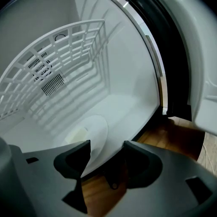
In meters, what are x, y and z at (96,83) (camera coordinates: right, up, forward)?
(-0.051, 0.109, 0.262)

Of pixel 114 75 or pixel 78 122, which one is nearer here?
pixel 114 75

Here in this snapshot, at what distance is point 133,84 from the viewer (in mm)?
156

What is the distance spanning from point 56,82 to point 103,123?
0.752 feet

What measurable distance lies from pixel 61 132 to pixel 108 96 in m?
0.269

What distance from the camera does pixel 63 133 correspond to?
0.232 m

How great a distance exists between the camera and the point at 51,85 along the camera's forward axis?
0.599 feet

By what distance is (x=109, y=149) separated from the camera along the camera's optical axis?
0.358 feet

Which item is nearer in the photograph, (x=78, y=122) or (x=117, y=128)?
(x=117, y=128)

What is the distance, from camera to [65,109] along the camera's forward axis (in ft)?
0.747

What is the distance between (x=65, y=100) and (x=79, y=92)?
6.3 cm

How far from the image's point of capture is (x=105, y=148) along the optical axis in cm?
11.4

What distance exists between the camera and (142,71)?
11.3 centimetres

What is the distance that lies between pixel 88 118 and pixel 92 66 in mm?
215

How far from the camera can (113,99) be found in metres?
0.253

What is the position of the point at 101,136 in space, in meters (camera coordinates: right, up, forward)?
(-0.016, -0.066, 0.144)

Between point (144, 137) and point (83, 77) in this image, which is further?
point (83, 77)
